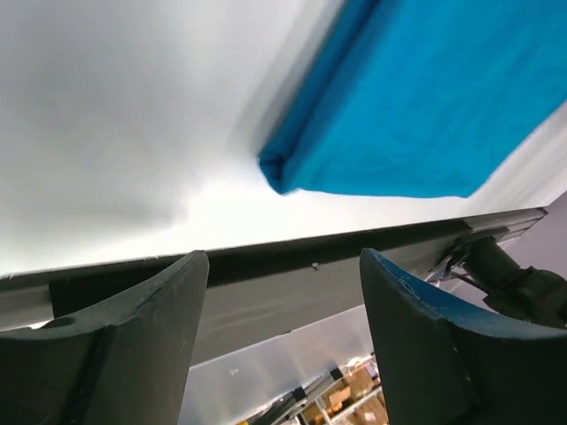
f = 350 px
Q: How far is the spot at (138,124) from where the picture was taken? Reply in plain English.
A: It's about 115 millimetres away.
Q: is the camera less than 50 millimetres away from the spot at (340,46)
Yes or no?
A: No
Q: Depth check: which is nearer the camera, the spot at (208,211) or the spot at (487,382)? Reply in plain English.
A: The spot at (487,382) is nearer the lens.
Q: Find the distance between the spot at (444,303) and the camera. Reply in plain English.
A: It's about 87 millimetres away.
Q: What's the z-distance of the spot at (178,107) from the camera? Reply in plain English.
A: The depth is 118 millimetres.
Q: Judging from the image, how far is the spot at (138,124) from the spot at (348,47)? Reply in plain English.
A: My estimate is 79 millimetres.
